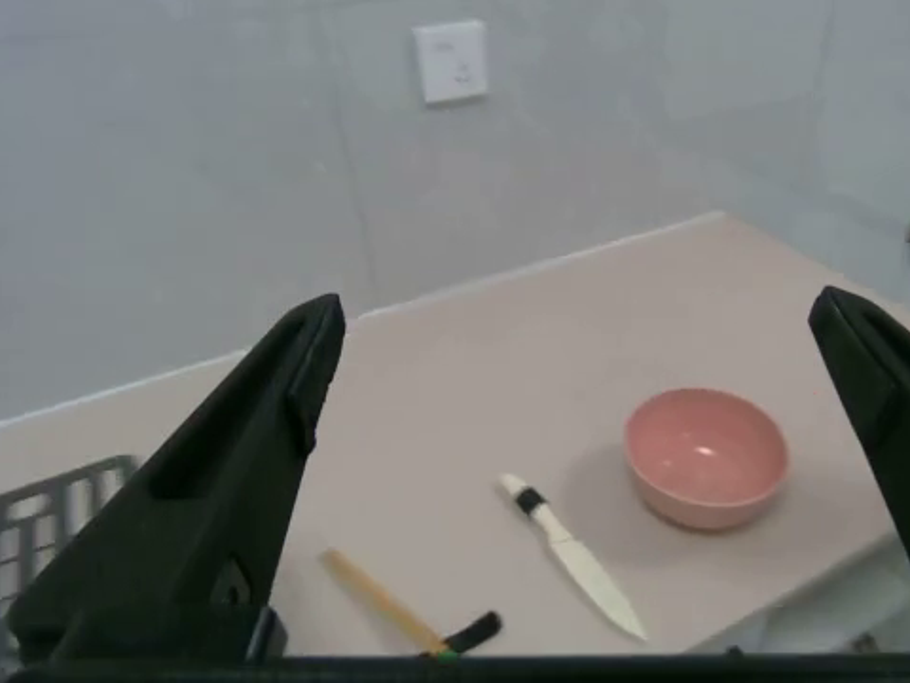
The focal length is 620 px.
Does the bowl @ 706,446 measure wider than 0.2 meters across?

No

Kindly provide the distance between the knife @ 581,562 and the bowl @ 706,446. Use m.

0.179 meters

